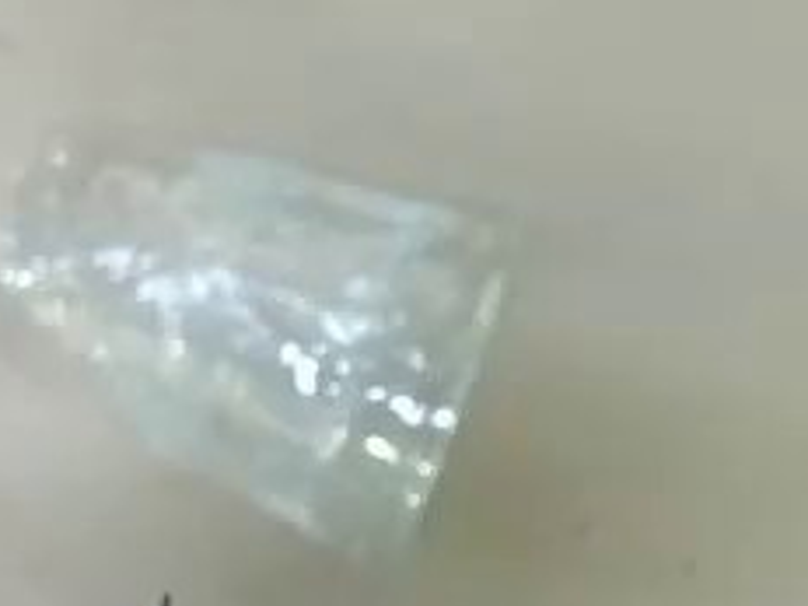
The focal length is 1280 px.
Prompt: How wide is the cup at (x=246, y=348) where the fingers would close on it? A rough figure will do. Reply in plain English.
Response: To grasp the cup at (x=246, y=348), the gripper must open about 80 millimeters.

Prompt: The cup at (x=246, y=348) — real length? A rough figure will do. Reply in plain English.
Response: Lengthwise, the cup at (x=246, y=348) comes in at around 127 millimeters.

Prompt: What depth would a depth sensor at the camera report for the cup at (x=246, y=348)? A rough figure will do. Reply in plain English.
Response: From the viewpoint of this photo, the cup at (x=246, y=348) is 315 millimeters away.

